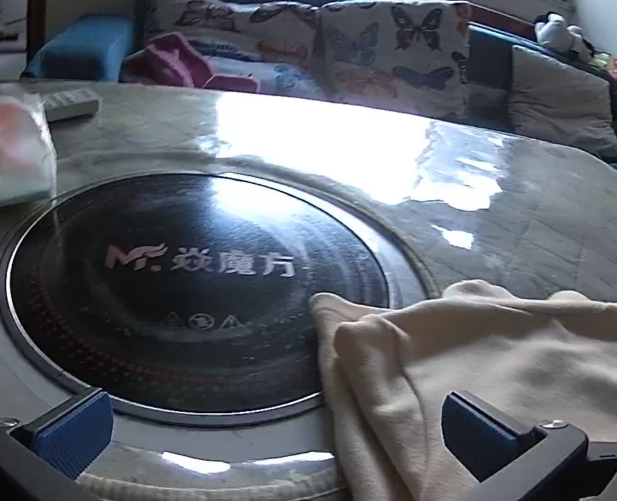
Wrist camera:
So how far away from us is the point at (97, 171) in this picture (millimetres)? ~372mm
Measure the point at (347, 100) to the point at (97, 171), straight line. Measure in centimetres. ~153.9cm
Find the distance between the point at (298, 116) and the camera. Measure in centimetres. ~55.1cm
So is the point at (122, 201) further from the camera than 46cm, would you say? no
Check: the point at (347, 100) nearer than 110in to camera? yes
